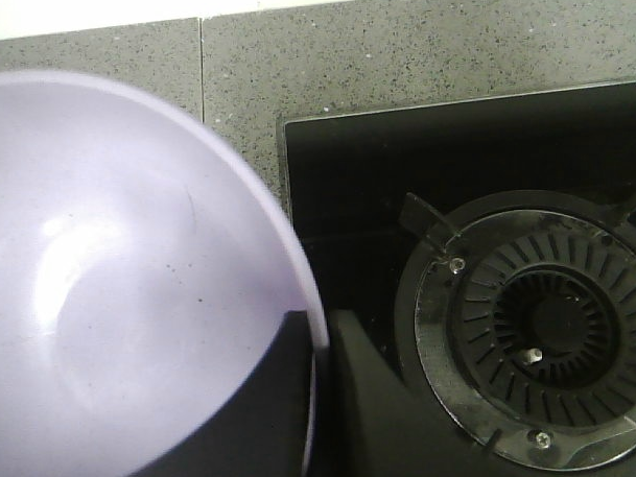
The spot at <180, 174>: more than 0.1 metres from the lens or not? Yes
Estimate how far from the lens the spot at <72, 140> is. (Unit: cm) 13.4 centimetres
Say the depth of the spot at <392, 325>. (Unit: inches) 13.0 inches
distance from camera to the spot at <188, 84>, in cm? 40.6 centimetres
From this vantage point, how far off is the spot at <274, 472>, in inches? 2.4 inches
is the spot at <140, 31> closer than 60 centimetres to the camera Yes
